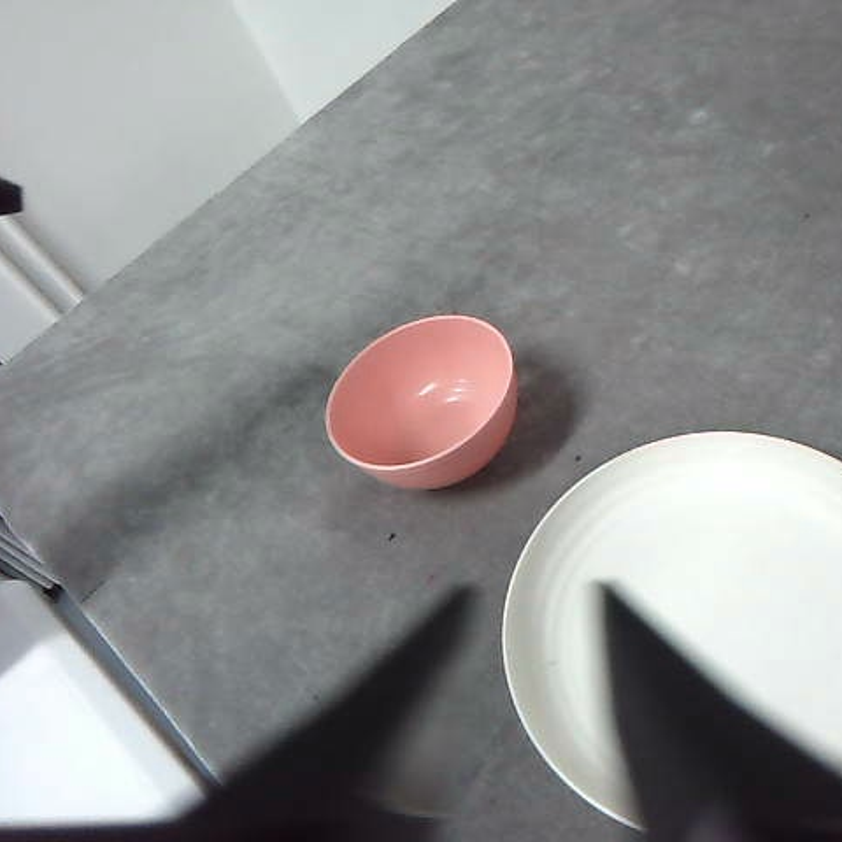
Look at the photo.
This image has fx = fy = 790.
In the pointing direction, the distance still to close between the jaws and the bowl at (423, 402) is 394 millimetres.
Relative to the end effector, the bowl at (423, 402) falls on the left.
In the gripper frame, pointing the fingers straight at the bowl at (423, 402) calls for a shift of 72 millimetres left and 110 millimetres down.
